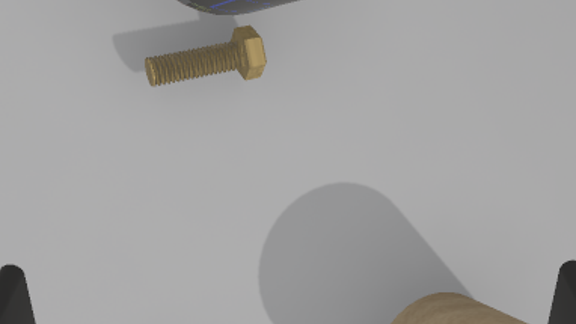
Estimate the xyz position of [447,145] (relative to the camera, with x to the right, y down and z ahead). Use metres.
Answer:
(0.051, -0.005, 0.237)

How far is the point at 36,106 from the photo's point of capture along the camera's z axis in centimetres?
19.1

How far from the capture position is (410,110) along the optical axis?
231 millimetres

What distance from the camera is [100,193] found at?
0.199 metres

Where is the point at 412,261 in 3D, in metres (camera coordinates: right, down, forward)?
(0.040, 0.032, 0.237)

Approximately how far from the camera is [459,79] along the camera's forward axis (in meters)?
0.236

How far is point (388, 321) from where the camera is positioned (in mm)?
235

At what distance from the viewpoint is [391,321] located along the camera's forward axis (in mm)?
236

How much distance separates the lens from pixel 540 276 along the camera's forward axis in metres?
0.257

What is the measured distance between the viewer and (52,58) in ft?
0.626

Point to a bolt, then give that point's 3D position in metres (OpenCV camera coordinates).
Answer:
(211, 59), at (-0.020, -0.027, 0.197)
